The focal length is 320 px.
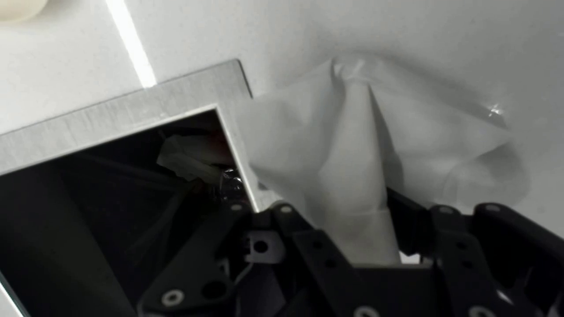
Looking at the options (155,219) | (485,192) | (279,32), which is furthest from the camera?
(155,219)

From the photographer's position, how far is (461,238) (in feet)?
0.33

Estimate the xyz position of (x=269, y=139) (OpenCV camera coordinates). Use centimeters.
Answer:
(-0.7, -1.0, 15.6)

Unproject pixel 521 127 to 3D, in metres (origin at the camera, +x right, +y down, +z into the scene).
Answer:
(0.112, -0.015, 0.153)

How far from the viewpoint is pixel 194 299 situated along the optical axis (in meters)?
0.08

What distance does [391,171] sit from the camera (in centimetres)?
16.1

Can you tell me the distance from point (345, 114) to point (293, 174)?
0.127 feet

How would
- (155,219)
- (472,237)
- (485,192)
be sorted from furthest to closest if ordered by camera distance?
(155,219)
(485,192)
(472,237)

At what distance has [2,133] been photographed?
160 millimetres

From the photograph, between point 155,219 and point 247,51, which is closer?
point 247,51

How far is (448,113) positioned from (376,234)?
0.07 m

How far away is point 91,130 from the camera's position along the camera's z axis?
0.16 meters

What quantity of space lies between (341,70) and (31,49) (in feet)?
0.47

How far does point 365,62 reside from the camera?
0.476 feet

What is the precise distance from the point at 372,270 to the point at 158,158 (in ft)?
1.54

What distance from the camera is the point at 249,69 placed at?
14.8 cm

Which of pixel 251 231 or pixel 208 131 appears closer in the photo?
pixel 251 231

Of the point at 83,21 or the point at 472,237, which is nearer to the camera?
the point at 472,237

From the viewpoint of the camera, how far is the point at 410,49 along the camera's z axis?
14.4 cm

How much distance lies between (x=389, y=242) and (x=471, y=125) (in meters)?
0.07

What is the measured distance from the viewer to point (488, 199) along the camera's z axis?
16.4 cm

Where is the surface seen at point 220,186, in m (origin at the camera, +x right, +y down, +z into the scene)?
(-0.091, 0.039, 0.462)

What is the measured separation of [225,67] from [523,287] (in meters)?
0.14
